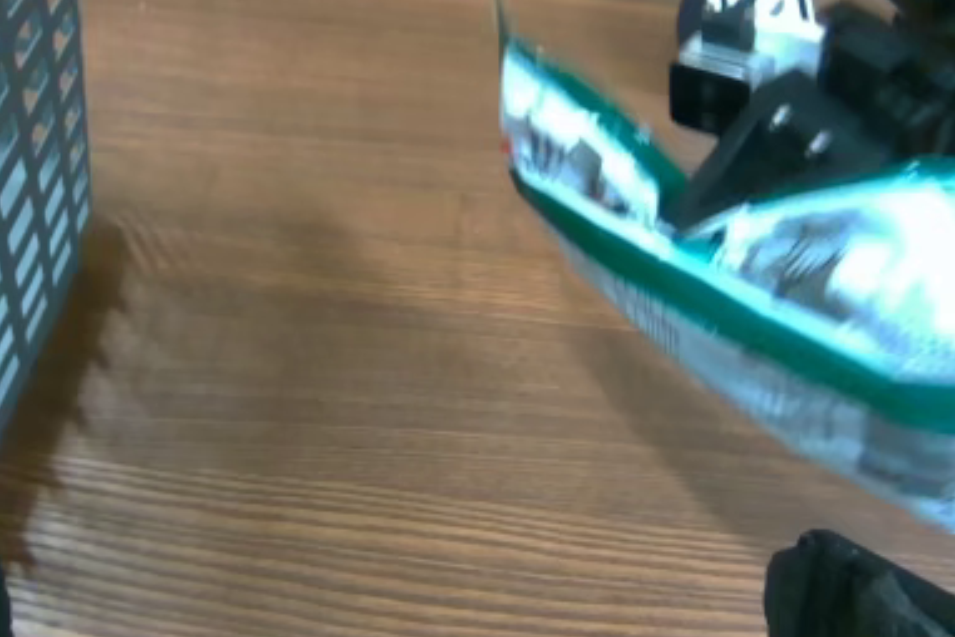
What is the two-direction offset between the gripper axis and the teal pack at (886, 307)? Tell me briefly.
It's 14.7 centimeters to the right and 4.1 centimeters down.
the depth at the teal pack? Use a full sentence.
From the viewpoint of this photo, the teal pack is 24.4 centimeters away.
